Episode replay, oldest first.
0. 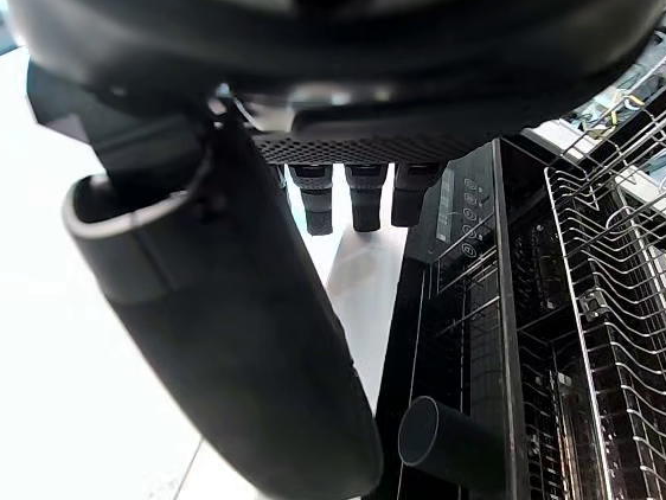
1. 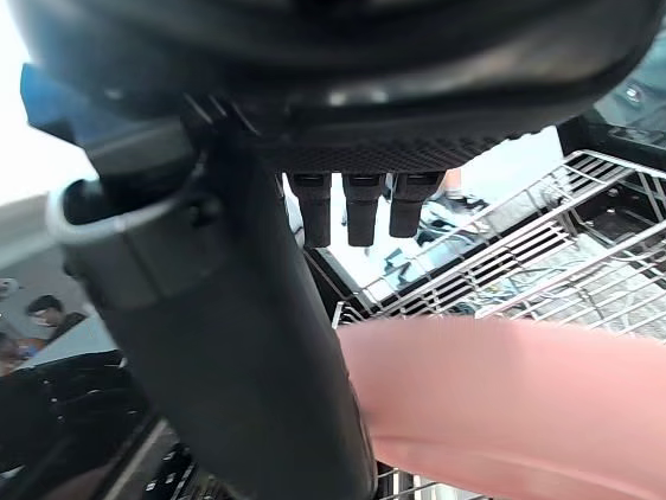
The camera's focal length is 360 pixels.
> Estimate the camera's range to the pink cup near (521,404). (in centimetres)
8.9 centimeters
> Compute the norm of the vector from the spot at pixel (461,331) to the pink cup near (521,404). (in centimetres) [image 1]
2.3 centimeters
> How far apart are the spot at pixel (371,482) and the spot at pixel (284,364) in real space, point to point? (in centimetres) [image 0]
4.2 centimeters
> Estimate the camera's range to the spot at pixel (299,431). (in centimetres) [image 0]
6.7 centimeters
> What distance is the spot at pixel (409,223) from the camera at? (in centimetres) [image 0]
15.8 centimeters
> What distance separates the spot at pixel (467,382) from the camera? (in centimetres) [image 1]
9.3 centimeters
